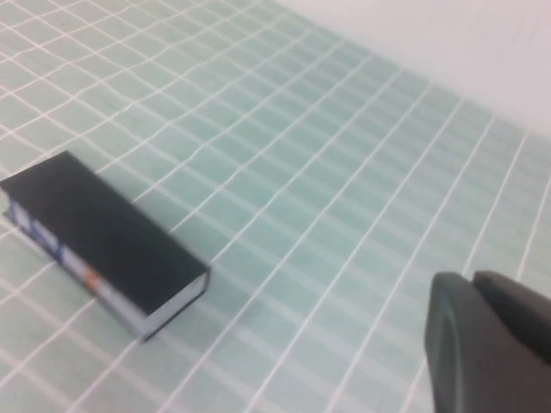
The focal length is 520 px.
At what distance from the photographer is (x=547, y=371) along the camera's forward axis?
0.074m

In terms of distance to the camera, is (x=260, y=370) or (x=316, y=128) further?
(x=316, y=128)

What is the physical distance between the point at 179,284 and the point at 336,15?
0.554 meters

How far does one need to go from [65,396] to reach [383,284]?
0.286 meters

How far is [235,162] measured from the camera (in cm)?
56.9

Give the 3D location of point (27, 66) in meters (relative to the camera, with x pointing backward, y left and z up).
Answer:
(-0.602, 0.282, 0.173)

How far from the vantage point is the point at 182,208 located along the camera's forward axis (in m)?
0.506

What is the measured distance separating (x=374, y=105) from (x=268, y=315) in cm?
38.2

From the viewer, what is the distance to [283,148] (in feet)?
1.977

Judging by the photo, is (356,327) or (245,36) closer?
(356,327)

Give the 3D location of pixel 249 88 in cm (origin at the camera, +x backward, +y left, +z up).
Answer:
(-67.0, 3.1, 16.6)

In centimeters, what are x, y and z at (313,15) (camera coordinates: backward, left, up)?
(-81.3, -6.2, 31.3)

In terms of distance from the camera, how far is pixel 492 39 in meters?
0.686

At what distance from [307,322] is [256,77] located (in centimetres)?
37.0

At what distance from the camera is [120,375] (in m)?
0.371

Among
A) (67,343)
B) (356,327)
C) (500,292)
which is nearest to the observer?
(500,292)

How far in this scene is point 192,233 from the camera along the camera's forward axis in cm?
48.5

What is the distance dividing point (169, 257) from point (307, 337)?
0.431 feet

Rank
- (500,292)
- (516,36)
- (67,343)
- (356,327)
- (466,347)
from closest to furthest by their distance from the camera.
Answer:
1. (466,347)
2. (500,292)
3. (67,343)
4. (356,327)
5. (516,36)

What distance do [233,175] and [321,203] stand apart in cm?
9.8

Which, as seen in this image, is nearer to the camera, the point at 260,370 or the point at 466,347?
the point at 466,347

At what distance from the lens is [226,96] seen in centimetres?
64.6

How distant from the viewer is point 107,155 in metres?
0.533
